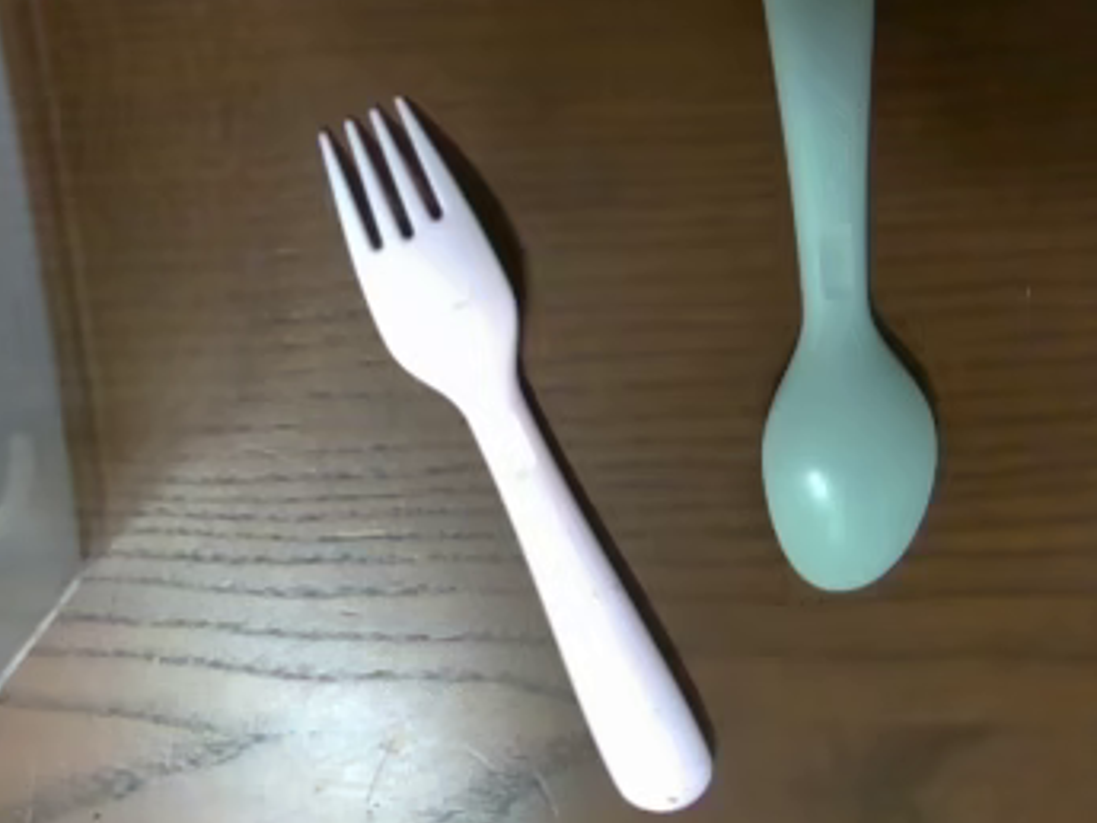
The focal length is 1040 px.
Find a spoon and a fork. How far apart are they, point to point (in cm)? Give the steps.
Spoon: pixel (846, 451), depth ~ 19.9 cm
Fork: pixel (438, 291), depth ~ 19.0 cm
Difference in the image plane ~ 8.3 cm
Depth difference = 19.9 - 19.0 = 0.9 cm
Distance = sqrt(difference in the image plane**2 + depth difference**2) = sqrt(8.3**2 + 0.9**2) = 8.3 cm
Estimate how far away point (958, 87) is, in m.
0.18
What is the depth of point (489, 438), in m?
0.21
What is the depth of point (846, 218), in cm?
19.0
